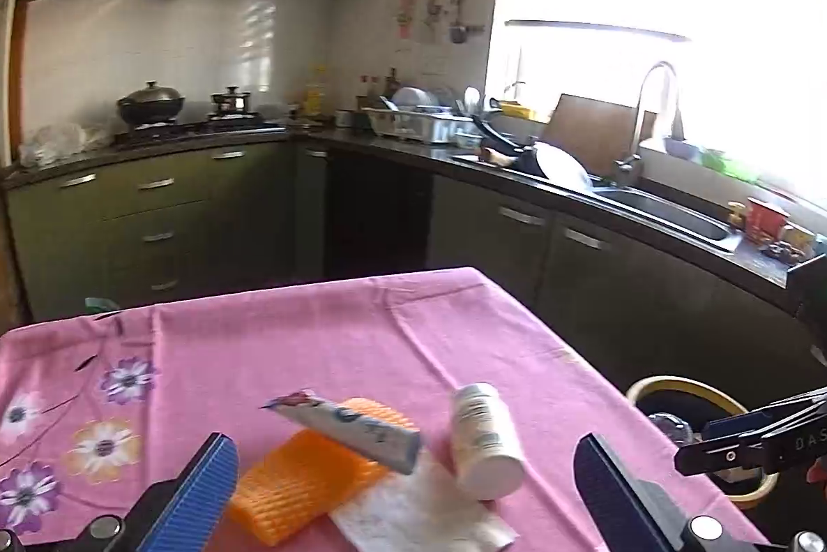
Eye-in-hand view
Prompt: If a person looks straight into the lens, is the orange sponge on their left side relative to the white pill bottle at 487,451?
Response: No

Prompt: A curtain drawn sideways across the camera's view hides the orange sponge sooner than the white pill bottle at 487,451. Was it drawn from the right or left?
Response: Left

